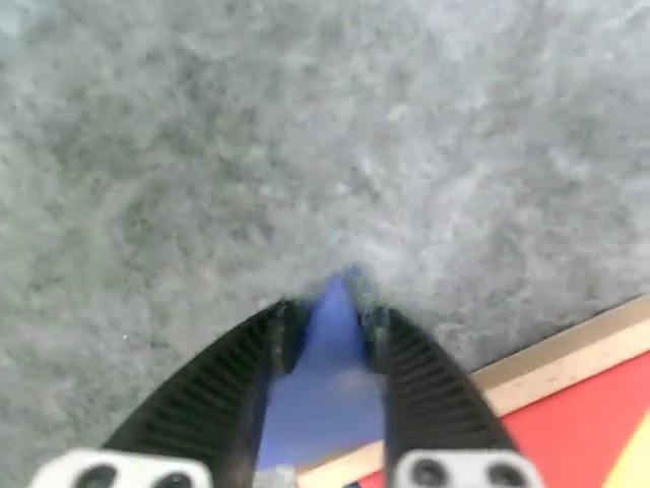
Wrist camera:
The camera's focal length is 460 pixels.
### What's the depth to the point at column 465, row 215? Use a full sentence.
From the lens, the point at column 465, row 215 is about 133 millimeters away.

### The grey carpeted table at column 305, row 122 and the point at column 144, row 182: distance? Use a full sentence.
In the real scene, the grey carpeted table at column 305, row 122 and the point at column 144, row 182 are separated by 45 millimeters, point to point.

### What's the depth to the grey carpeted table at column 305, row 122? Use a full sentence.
The grey carpeted table at column 305, row 122 lies at roughly 122 millimeters from the camera.

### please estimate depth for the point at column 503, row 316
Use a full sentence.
As far as I can tell, the point at column 503, row 316 is 143 millimeters from the camera.

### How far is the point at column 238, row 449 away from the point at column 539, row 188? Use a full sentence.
The 3D distance between the point at column 238, row 449 and the point at column 539, row 188 comes to 106 millimeters.

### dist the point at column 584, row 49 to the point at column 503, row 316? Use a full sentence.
The Euclidean distance from the point at column 584, row 49 to the point at column 503, row 316 measures 79 millimeters.

